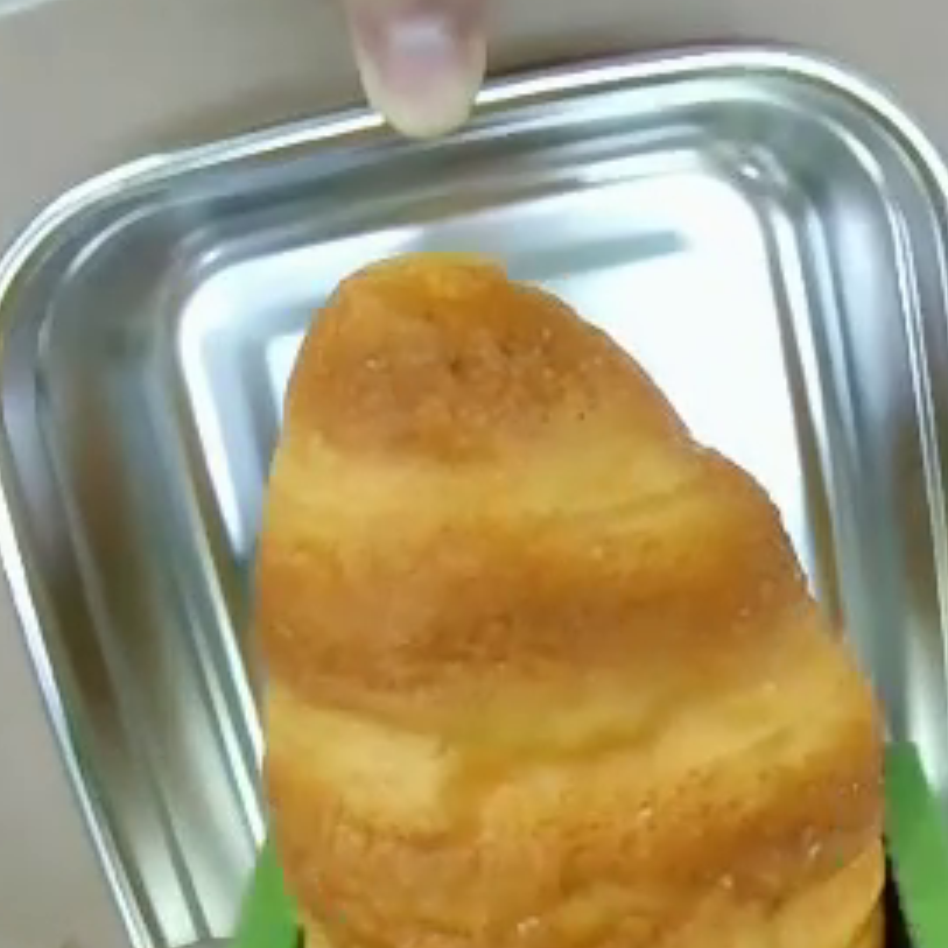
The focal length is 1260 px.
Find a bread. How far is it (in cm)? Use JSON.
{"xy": [571, 722], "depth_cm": 9.7}
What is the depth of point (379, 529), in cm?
10.0
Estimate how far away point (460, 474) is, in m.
0.10
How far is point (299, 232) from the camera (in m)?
0.18
